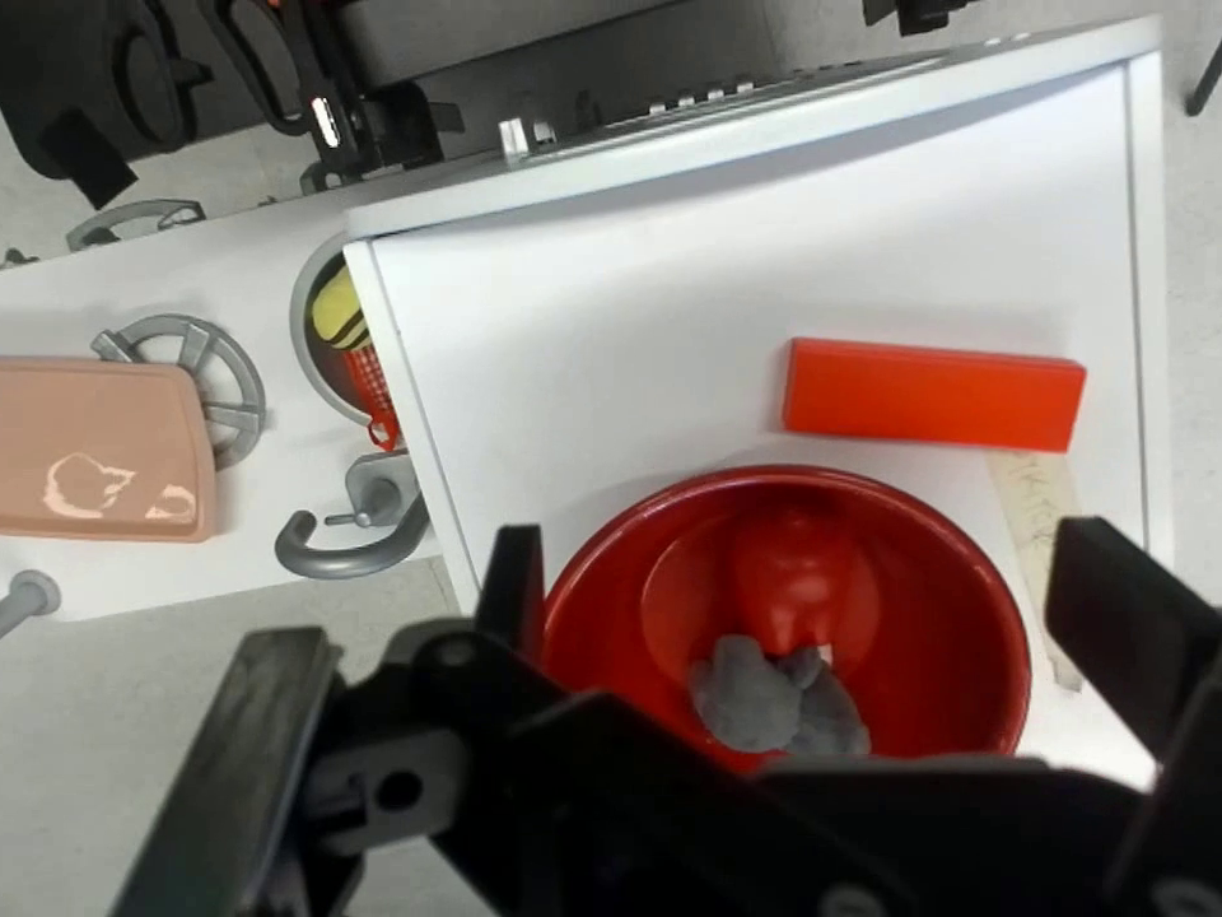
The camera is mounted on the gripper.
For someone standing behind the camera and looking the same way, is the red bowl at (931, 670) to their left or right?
Right
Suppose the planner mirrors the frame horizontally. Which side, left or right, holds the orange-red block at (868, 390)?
Left
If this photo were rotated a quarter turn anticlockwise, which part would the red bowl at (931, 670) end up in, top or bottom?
Top
